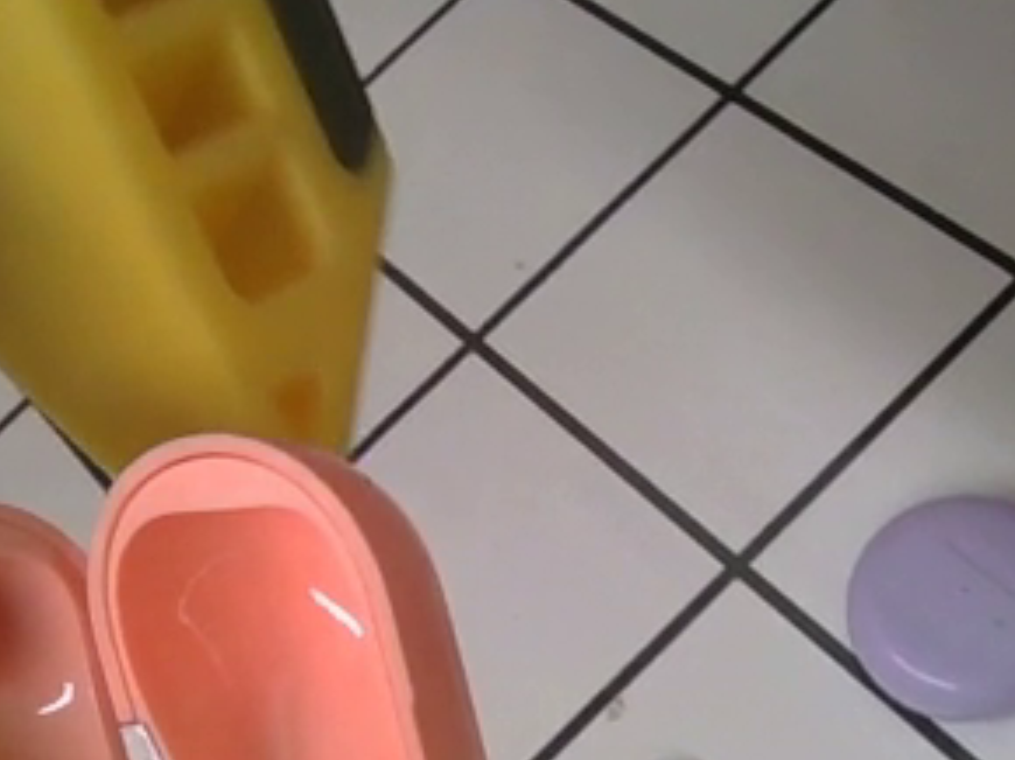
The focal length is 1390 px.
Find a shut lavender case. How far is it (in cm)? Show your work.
Location: (974, 607)
Endpoints: (971, 495), (971, 719)
Apparent size = 719 - 495 = 224 px
Real size: about 4.8 cm
Distance from the camera = focal length * real size / apparent size = 1390 * 4.8 / 224 = 29.8 cm
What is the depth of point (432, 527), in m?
0.357
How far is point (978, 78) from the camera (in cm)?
35.9
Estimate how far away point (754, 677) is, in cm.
31.4
